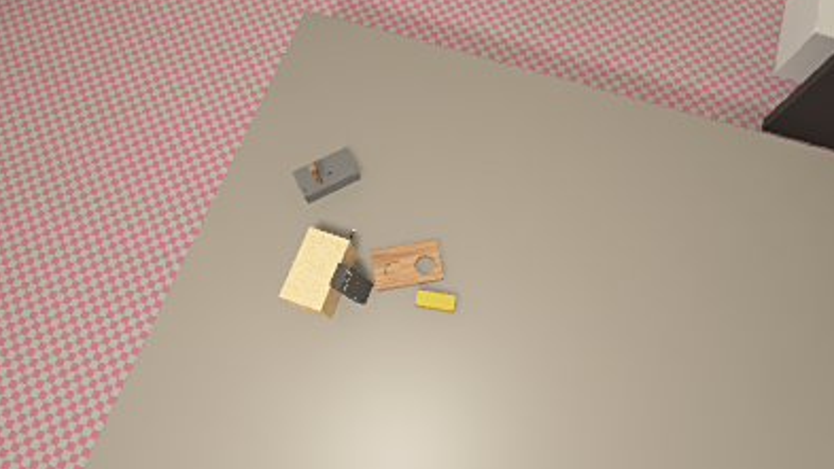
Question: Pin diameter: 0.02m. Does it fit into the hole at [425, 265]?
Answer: Yes.

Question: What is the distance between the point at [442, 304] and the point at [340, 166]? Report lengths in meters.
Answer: 0.32

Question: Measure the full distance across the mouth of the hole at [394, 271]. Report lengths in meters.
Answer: 0.04

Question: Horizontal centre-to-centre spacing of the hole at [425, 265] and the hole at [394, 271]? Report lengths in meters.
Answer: 0.06

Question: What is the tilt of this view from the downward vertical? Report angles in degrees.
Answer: 19

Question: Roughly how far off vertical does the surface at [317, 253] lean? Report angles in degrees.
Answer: 90

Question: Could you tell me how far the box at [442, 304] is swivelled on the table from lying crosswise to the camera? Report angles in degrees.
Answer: 11

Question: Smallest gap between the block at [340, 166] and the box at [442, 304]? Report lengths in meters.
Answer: 0.25

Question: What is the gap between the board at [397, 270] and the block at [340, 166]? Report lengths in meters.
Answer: 0.14

